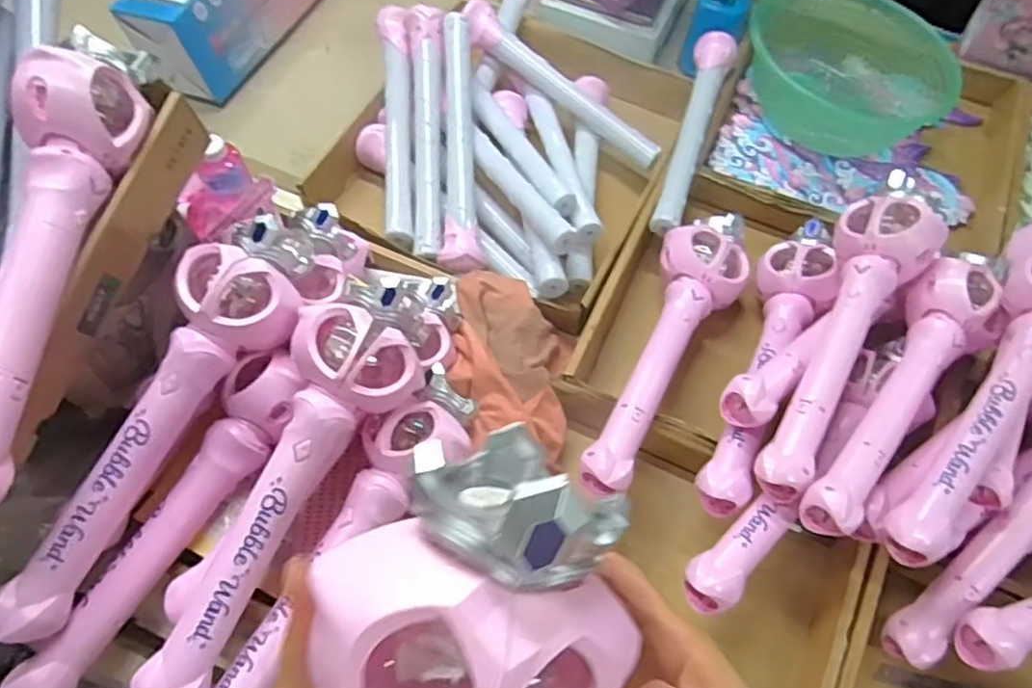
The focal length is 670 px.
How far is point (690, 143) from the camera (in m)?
0.801
